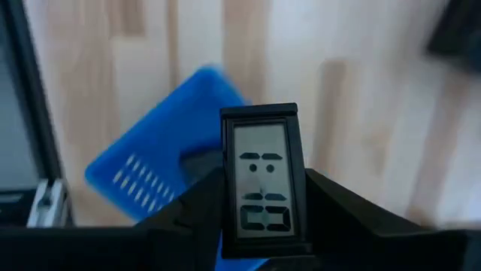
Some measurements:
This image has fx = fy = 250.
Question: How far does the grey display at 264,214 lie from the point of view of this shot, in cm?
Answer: 9.0 cm.

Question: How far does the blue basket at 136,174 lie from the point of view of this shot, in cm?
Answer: 20.1 cm.

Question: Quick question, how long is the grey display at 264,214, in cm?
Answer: 4.2 cm.

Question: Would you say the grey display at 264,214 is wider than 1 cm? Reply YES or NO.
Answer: YES.

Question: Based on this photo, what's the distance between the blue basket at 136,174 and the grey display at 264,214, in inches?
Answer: 5.8 in.

